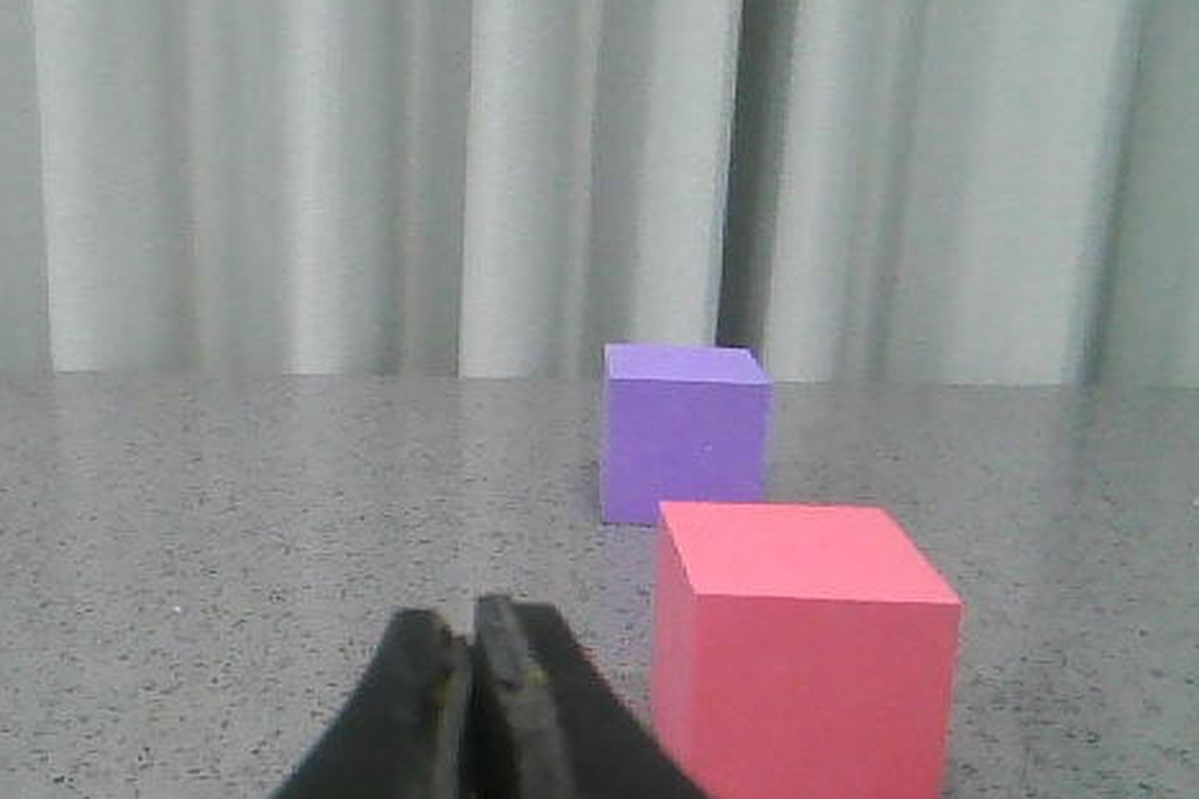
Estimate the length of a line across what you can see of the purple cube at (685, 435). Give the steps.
Real size ≈ 6.1 cm
Edge pixels: (604, 432), (765, 439)
Size in pixels = √((765 - 604)² + (439 - 432)²) = 161 px
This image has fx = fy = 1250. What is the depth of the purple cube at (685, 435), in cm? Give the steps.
Distance = focal length × real size / size in pixels = 1250 × 6.1 / 161 = 47.4 cm
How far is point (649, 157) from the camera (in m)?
0.71
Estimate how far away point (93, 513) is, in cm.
49.6
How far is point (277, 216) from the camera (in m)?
0.71
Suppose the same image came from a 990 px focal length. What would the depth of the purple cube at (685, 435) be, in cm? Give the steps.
Distance = focal length × real size / size in pixels = 990 × 6.1 / 161 = 37.5 cm
